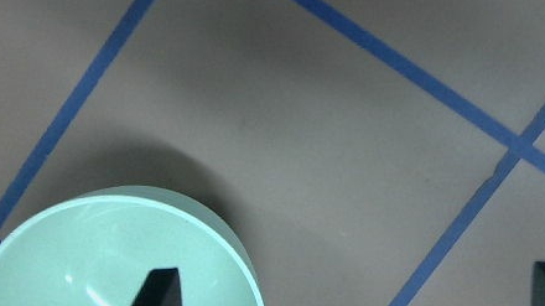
Operator: Moving forward 400 mm along where it's aimed, does the hand stay short of the green bowl at pixel (58, 286)? Return JSON.
Robot: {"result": false}
Operator: Give the two-axis move, ignoring depth, that centers the gripper on the green bowl at pixel (58, 286). Use millimeters. Return JSON. Count right and up as positive.
Robot: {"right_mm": -158, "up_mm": -86}
